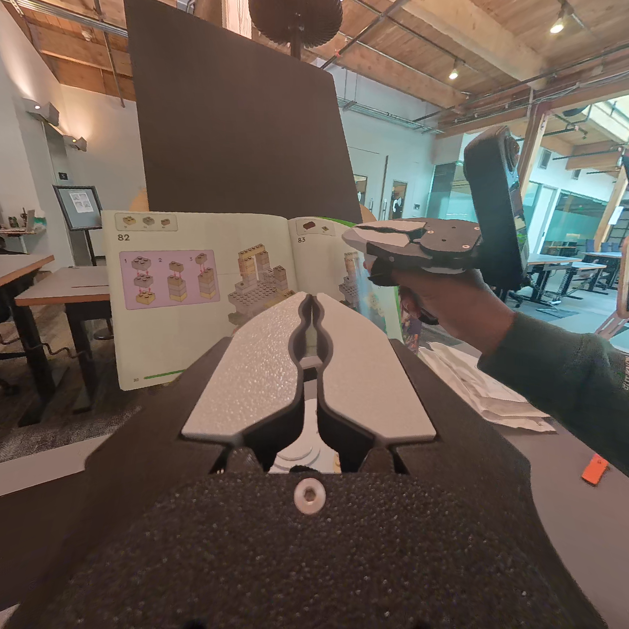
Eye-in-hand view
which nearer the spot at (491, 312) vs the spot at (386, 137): spot at (491, 312)
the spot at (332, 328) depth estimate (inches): 4.0
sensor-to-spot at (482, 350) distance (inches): 10.3
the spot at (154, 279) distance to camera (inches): 10.5
